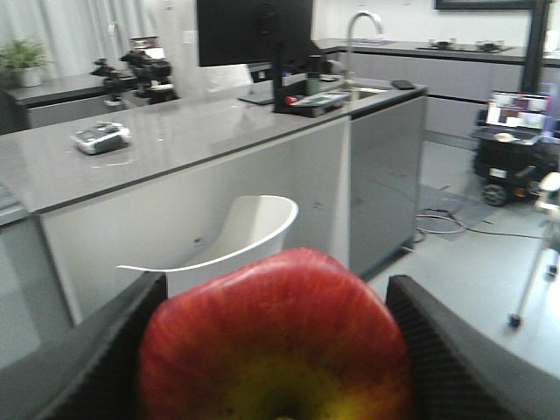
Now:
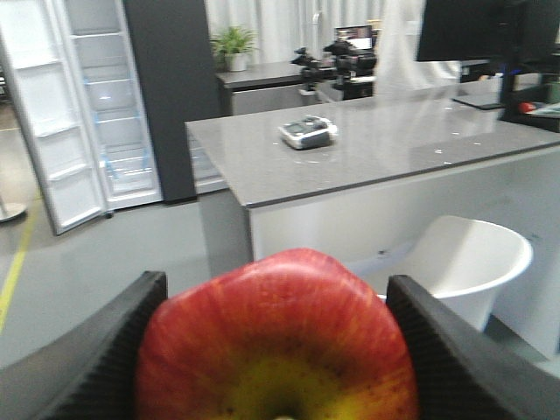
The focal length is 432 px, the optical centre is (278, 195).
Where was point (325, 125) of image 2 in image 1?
[117, 129]
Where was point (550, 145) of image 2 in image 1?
[309, 127]
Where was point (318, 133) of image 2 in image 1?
[110, 137]
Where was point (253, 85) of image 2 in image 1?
[51, 99]
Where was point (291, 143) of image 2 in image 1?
[84, 150]
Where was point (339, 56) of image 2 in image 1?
[136, 65]
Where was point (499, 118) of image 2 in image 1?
[272, 111]
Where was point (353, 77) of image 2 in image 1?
[154, 85]
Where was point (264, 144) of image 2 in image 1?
[56, 154]
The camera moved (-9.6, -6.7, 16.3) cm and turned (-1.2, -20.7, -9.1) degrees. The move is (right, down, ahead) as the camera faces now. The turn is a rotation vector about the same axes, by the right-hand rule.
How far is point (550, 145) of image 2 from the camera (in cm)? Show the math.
Same point in image 1: (309, 127)
Lens distortion: small
Corrected for the turn = (309, 127) rotated by (1.2, 20.7, 9.1) degrees = (490, 130)
Shift in x = 490 − 550 = -60 px
Pixels from centre = 490 − 278 = 212 px
Depth = (focal length × move right − pixels from centre × move ahead) / shift = (432 × (-9.6) − 212 × 16.3) / (-60) = (-4147.2 − 3455.6) / (-60) = -7602.8 / (-60) = 126.7 cm
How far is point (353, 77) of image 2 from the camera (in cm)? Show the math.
Same point in image 1: (154, 85)
Lens distortion: small
Corrected for the turn = (154, 85) rotated by (1.2, 20.7, 9.1) degrees = (332, 73)
Shift in x = 332 − 353 = -21 px
Pixels from centre = 332 − 278 = 54 px
Depth = (focal length × move right − pixels from centre × move ahead) / shift = (432 × (-9.6) − 54 × 16.3) / (-21) = (-4147.2 − 880.2) / (-21) = -5027.4 / (-21) = 239.4 cm
